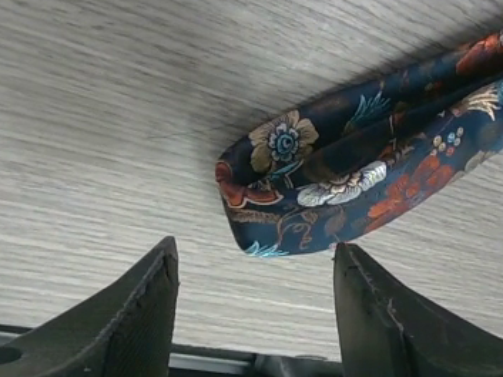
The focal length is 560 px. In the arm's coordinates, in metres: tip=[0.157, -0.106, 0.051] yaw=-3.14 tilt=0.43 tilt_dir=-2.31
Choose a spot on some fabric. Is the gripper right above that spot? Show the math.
Fabric: at (331, 170)
Where the gripper would land: (242, 216)
Offset right in the picture ≈ 0.027 m
Offset up in the picture ≈ 0.012 m
Picture right, in the arm's axes = (cos(yaw), sin(yaw)) = (cos(-3.14), sin(-3.14)) = (-1.000, -0.002)
Picture up, in the arm's axes = (-sin(yaw), cos(yaw)) = (0.002, -1.000)
Move = offset right · picture right + offset up · picture up = 0.027 · (-1.000, -0.002) + 0.012 · (0.002, -1.000) = (-0.027, -0.012) m
New position = tip + move = (0.157, -0.106) + (-0.027, -0.012) = (0.130, -0.118) m
Length of the move = √((-0.027)² + (-0.012)²) = 0.030 m
Lined up (within 0.02 m)? 0.030 ≥ 0.02, so no
